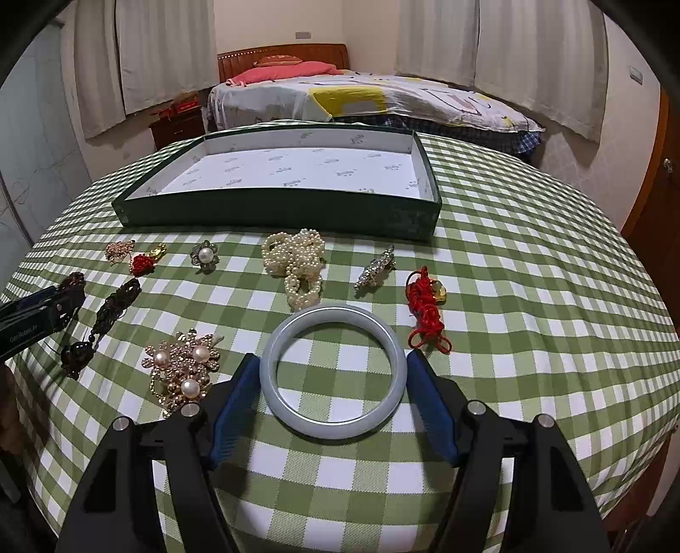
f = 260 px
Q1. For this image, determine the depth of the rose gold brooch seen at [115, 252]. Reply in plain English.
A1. Looks like 19 centimetres.

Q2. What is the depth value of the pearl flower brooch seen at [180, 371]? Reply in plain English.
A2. About 11 centimetres.

